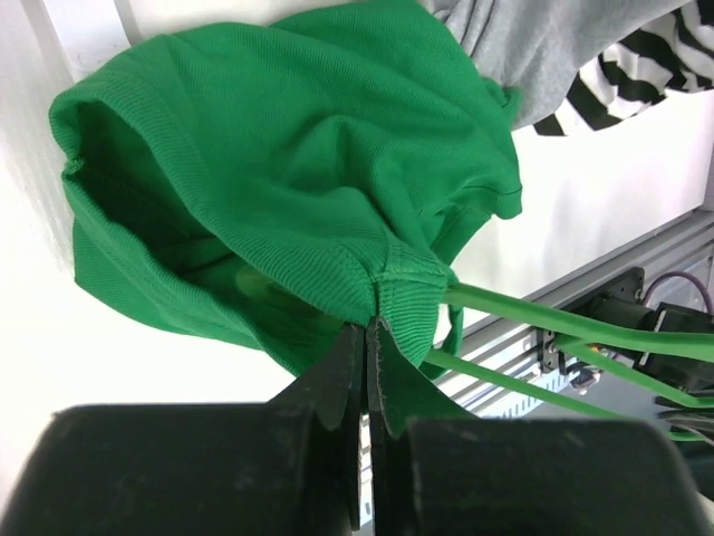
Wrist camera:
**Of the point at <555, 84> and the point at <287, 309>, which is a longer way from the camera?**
point at <555, 84>

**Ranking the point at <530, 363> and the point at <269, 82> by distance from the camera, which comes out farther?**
point at <530, 363>

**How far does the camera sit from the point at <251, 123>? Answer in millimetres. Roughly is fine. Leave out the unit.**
238

